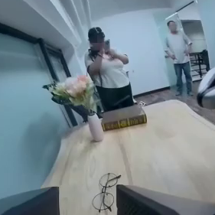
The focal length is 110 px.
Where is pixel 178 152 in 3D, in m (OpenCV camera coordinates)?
(0.230, 0.132, 0.324)

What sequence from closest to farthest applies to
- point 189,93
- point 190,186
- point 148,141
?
point 190,186
point 148,141
point 189,93

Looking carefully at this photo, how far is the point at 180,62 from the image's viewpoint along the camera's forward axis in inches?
120.39

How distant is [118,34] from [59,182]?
375.7 centimetres

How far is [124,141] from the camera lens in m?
0.462

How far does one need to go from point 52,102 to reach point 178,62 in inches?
135.12

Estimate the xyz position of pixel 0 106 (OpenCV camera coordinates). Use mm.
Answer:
(-682, -41, 564)

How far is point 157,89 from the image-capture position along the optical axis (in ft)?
11.936

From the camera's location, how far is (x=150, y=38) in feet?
10.734

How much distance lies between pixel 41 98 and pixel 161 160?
1.210 metres

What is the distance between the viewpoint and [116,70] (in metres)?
1.278

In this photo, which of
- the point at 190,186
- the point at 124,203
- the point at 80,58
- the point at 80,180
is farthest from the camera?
the point at 80,58

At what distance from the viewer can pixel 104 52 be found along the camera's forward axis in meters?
1.200

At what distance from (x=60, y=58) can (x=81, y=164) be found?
92.40 inches

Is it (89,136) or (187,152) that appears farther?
(89,136)

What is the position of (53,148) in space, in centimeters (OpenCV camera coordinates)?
(-53.8, 39.7, 102.1)

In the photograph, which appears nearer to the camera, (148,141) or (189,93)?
(148,141)

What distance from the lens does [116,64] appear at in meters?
1.257

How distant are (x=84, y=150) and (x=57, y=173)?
150mm

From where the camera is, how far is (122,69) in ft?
4.377

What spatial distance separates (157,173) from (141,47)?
369.2 cm

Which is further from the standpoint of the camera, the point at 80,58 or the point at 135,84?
the point at 135,84

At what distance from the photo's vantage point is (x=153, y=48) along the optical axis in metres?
3.337
